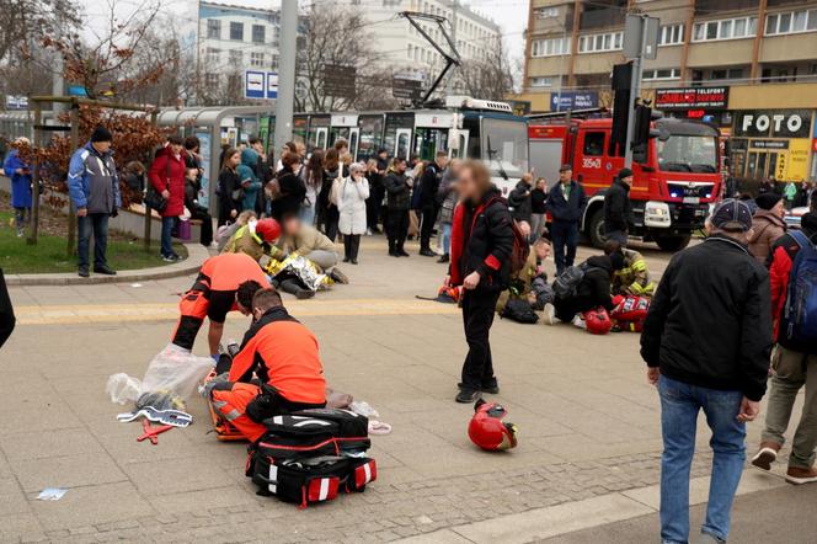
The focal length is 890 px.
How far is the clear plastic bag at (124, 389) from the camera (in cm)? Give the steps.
Opposite edges: (105, 389), (142, 389)
Real span ~ 26.6 cm
Span in the image = 142 - 105 = 37 px
Distance from the camera = focal length * real span / span in the image = 890 * 26.6 / 37 = 639.8 cm
